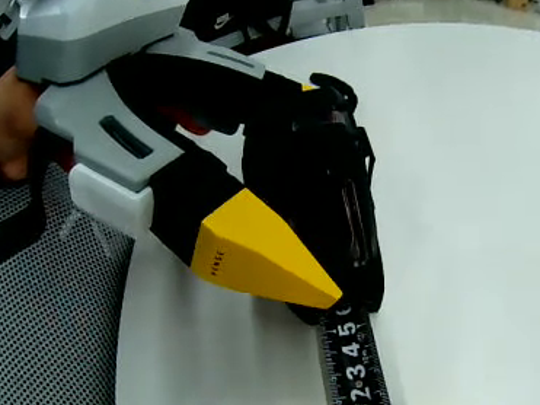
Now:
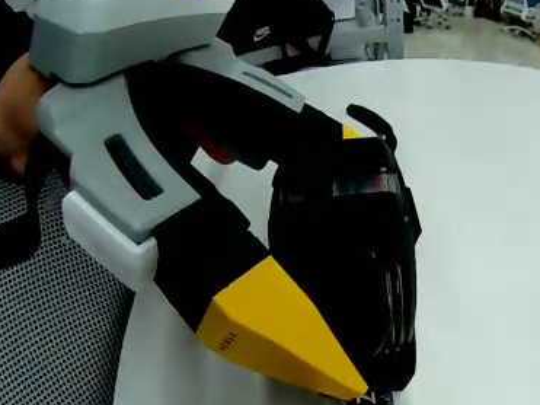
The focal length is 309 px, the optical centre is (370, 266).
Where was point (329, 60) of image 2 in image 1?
[291, 38]
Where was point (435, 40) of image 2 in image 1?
[397, 9]
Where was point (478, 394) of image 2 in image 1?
[457, 314]
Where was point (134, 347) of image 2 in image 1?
[133, 321]
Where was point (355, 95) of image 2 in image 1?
[319, 66]
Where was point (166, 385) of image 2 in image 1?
[167, 349]
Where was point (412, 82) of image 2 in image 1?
[373, 48]
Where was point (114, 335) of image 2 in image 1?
[112, 318]
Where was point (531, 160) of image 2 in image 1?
[491, 106]
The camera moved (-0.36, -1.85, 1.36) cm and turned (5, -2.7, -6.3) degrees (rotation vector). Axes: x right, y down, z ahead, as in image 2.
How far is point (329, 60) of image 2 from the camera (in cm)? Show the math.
Match in image 1: (291, 38)
Lens distortion: too large to triangulate
Estimated depth ≈ 90.2 cm
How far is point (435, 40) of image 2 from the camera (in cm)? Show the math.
Match in image 1: (397, 9)
Lens distortion: too large to triangulate
Estimated depth ≈ 258.1 cm
